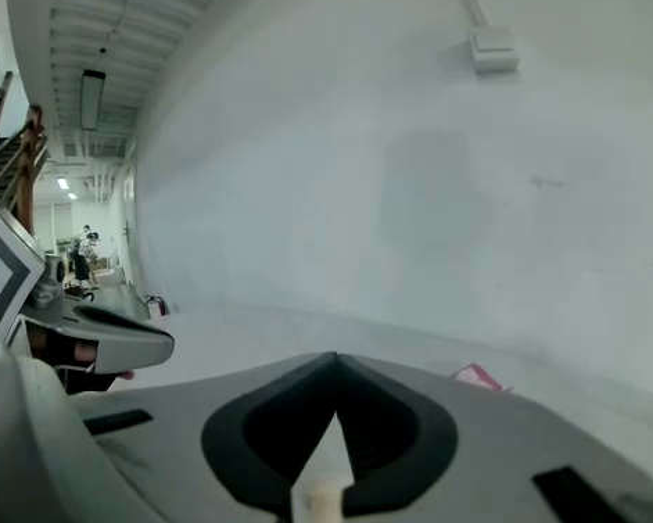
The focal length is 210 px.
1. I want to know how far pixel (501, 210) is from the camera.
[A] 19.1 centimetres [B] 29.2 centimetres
[B]
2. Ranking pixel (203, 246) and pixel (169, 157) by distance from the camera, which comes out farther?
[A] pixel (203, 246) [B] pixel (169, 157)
[B]
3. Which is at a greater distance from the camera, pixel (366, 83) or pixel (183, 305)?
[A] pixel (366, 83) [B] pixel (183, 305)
[B]
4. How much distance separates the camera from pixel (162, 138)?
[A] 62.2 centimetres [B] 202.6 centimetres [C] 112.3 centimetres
[C]
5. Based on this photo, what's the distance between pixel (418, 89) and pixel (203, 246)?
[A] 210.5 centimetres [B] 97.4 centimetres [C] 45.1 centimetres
[B]
